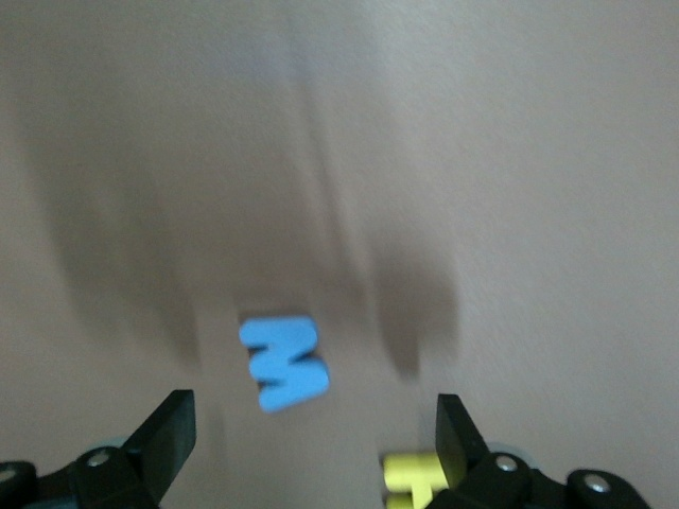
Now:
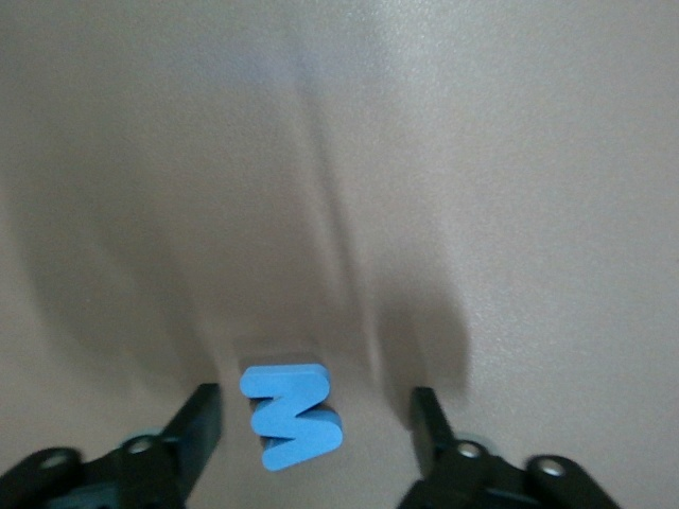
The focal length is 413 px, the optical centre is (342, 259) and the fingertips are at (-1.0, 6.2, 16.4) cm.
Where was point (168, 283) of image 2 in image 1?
[172, 244]
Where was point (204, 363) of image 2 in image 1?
[205, 315]
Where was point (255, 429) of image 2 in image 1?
[252, 376]
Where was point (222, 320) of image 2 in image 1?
[221, 278]
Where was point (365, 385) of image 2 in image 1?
[351, 337]
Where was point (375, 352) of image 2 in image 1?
[362, 309]
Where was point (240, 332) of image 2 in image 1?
[238, 288]
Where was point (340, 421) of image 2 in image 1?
[327, 368]
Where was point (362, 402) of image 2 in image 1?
[347, 351]
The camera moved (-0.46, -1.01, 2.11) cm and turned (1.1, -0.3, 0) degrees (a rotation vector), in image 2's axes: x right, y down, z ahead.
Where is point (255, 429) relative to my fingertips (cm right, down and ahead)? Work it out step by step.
Same point in image 1: (252, 376)
Lens distortion: small
Without the rotation = (252, 376) rotated by (-1.1, 0.3, 0) degrees = (254, 384)
Disparity in y = 384 - 429 = -45 px
Pixels from centre = 384 - 259 = 125 px
Depth = (focal length * move down - pixels from centre * move ahead) / disparity = (413 * (-1.01) - 125 * 2.11) / (-45) = (-417.13 - 263.75) / (-45) = -680.88 / (-45) = 15.1 cm
Right of the camera = (x - centre x) * depth / focal length = (255 - 342) * 15.1 / 413 = -3.2 cm
Down from the camera = (y - centre y) * depth / focal length = (429 - 259) * 15.1 / 413 = 6.2 cm
Offset = (right, down, depth) - fingertips = (-3.2, 6.2, 15.1) - (-1.0, 6.2, 16.4) = (-2.2, 0.0, -1.3) cm
Between the fingers? maybe
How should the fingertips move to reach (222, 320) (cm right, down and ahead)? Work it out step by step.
Same point in image 1: (221, 278)
Lens distortion: small
Without the rotation = (221, 278) rotated by (-1.1, 0.3, 0) degrees = (223, 286)
Disparity in y = 286 - 320 = -34 px
Pixels from centre = 286 - 259 = 27 px
Depth = (focal length * move down - pixels from centre * move ahead) / disparity = (413 * (-1.01) - 27 * 2.11) / (-34) = (-417.13 - 56.97) / (-34) = -474.1 / (-34) = 13.9 cm
Right of the camera = (x - centre x) * depth / focal length = (222 - 342) * 13.9 / 413 = -4.0 cm
Down from the camera = (y - centre y) * depth / focal length = (320 - 259) * 13.9 / 413 = 2.1 cm
Offset = (right, down, depth) - fingertips = (-4.0, 2.1, 13.9) - (-1.0, 6.2, 16.4) = (-3.0, -4.1, -2.5) cm
Between the fingers? no
